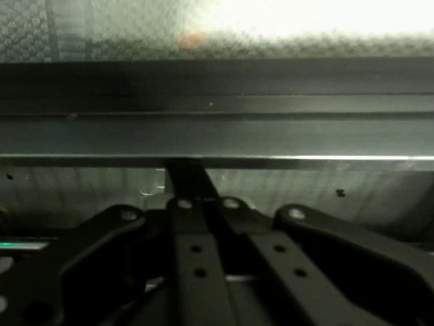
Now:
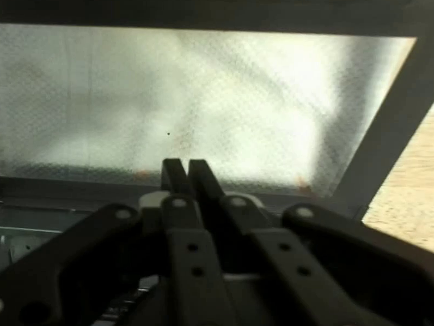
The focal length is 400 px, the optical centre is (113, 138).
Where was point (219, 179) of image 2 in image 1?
[337, 39]
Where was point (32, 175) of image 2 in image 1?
out of view
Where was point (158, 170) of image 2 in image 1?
[222, 31]
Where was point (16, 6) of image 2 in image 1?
out of view
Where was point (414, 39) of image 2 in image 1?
out of view
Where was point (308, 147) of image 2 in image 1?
out of view
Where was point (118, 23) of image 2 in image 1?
out of view
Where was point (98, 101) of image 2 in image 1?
out of view
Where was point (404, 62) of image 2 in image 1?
out of view
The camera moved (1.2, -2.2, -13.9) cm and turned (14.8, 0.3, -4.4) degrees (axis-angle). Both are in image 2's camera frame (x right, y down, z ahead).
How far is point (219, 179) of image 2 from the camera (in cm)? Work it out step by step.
Match in image 1: (337, 39)
Lens distortion: small
Corrected for the turn = (337, 39) rotated by (-14.8, -0.3, 4.4) degrees = (332, 161)
Shift in x = 332 - 219 = 113 px
Pixels from centre = 332 - 113 = 219 px
Depth = (focal length × move right - pixels from centre × move ahead) / shift = (400 × 1.2 - 219 × (-13.9)) / 113 = (480 - (-3044.1)) / 113 = 3524.1 / 113 = 31.2 cm
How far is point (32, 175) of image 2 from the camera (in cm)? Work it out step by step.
Match in image 1: out of view, so can't triangulate
Estimated depth ≈ 33.0 cm
